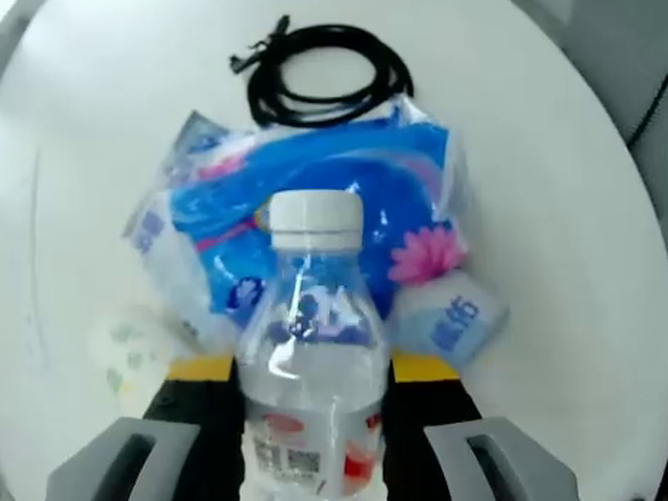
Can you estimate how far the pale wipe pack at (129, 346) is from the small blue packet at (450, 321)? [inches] about 6.4 in
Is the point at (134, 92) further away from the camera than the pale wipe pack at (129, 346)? yes
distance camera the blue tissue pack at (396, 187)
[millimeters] about 132 mm
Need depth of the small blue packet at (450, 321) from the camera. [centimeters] about 14.3 cm
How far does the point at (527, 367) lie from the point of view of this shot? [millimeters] about 142 mm
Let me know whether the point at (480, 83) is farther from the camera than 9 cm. yes
